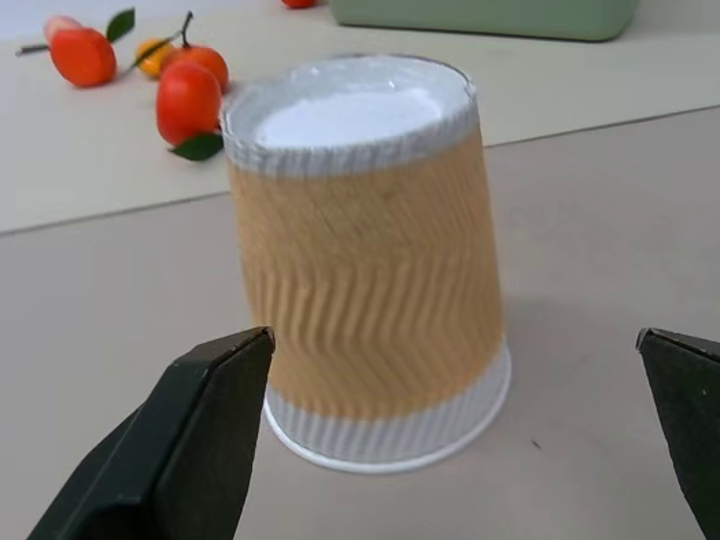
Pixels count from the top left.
1. Hey, how wide's the cup? Give it in mm. No need to be exact. Answer in a sentence.
The real-world width of the cup is close to 69 mm.
2. Sanity check: how long is the cup really? Give it in mm. No need to be exact. Answer in a sentence.
In real life, the cup is about 113 mm long.
3. So how far away from us is the cup in this picture? Give it in mm. No need to be exact. Answer in a sentence.
In camera coordinates, the cup has a depth of 129 mm.
